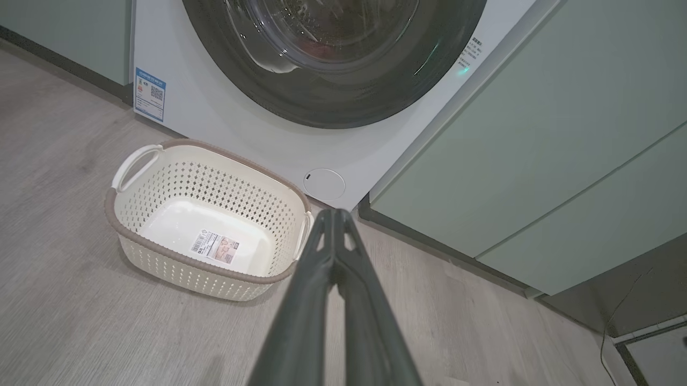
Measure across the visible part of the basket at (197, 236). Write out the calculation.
True span ≈ 25.1 cm
Edges: (177, 285), (233, 155)
Span in pixels = √((233 - 177)² + (285 - 155)²) = 142 px
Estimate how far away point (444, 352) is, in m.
0.654
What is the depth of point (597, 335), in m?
1.134
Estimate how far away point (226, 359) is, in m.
0.426
